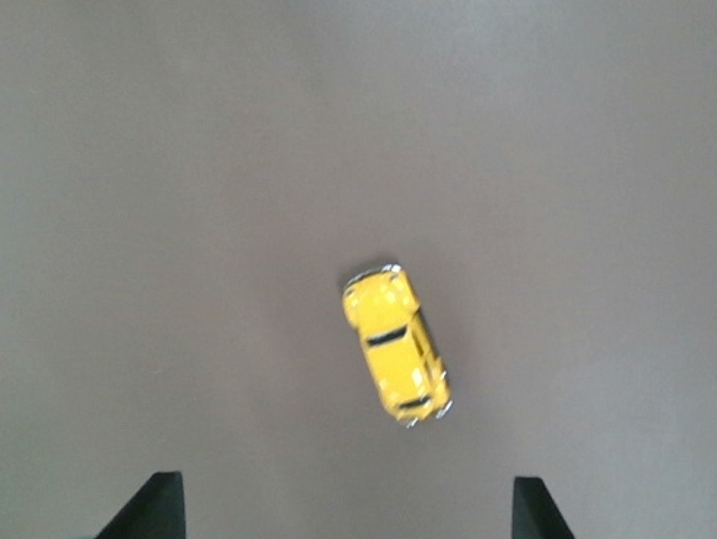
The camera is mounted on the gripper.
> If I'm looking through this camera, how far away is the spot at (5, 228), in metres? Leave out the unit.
0.425
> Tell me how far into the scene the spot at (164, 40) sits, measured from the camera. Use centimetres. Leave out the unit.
37.7
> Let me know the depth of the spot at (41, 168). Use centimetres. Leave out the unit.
41.0
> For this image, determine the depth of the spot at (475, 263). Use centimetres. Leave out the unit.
37.7
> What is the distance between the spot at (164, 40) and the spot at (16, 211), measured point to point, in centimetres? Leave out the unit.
16.7
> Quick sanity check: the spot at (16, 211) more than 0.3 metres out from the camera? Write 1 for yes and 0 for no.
1
